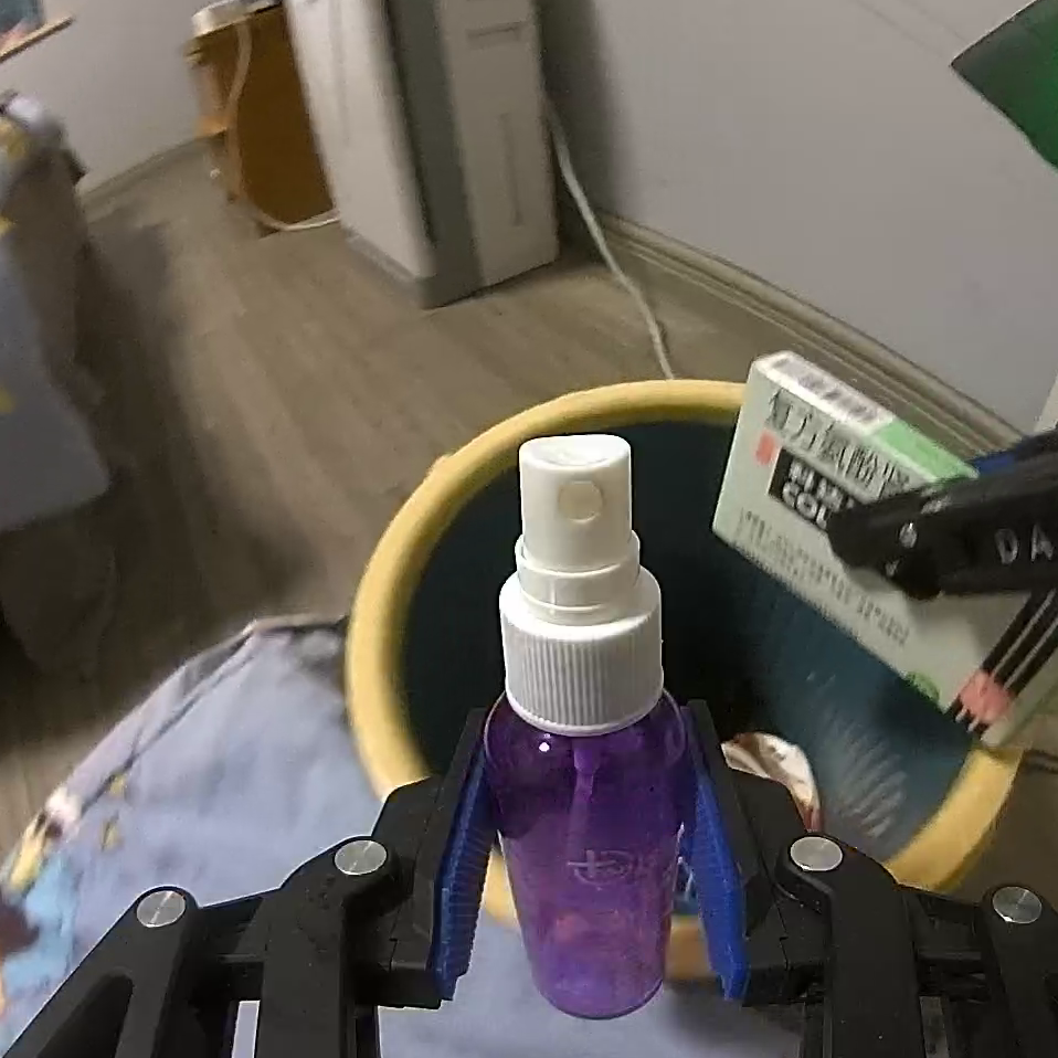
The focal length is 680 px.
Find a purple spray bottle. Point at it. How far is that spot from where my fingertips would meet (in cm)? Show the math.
Where the fingertips would meet: pixel (592, 738), depth ≈ 13.1 cm
Purple spray bottle: pixel (589, 750), depth ≈ 9.5 cm
Ahead = object depth - fingertip depth = 9.5 - 13.1 = -3.6 cm
Right of the fingertips ≈ 0.0 cm
Down from the fingertips ≈ -0.8 cm
Straight-line distance = sqrt(ahead^2 + right^2 + down^2) = sqrt((-3.6)^2 + 0.0^2 + (-0.8)^2) = 3.7 cm
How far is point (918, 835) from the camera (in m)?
0.184
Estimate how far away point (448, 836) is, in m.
0.081
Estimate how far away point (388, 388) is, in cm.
80.0
